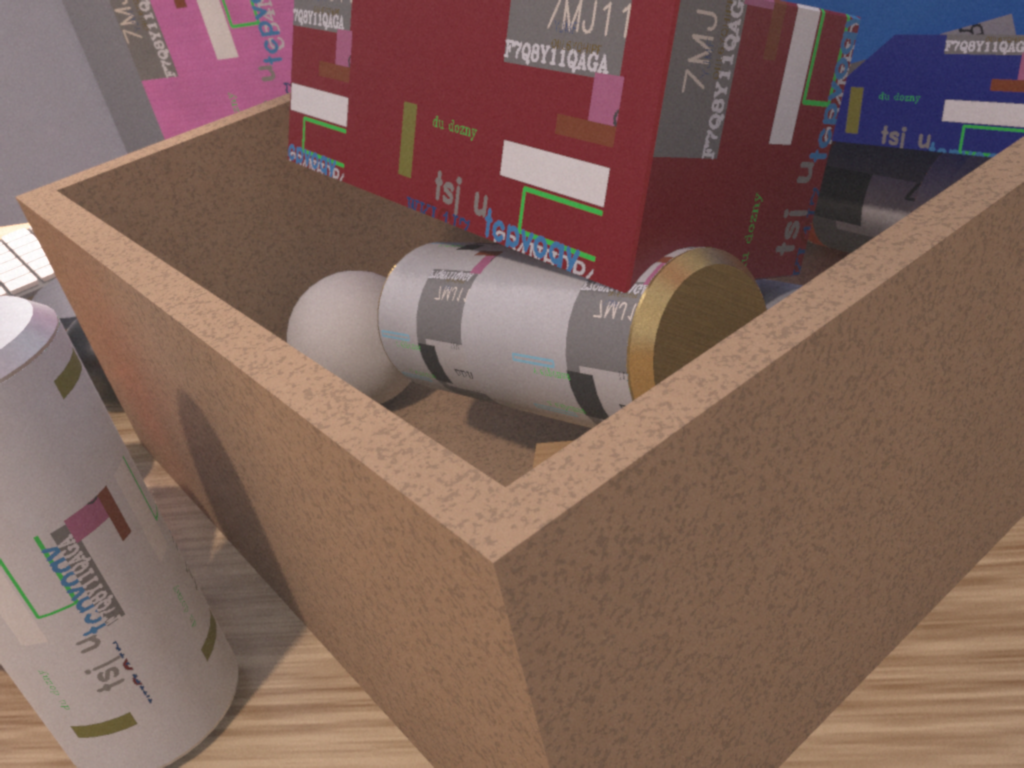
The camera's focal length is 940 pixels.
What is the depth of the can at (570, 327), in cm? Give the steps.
Actual span ≈ 4.2 cm
Edge pixels: (569, 421), (572, 273)
Apparent span = sqrt((572 - 569)^2 + (421 - 273)^2) = 148 px
Distance from the camera = focal length * actual span / apparent span = 940 * 4.2 / 148 = 26.7 cm
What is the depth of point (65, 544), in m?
0.23
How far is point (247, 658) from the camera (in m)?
0.30
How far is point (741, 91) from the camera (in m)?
0.23
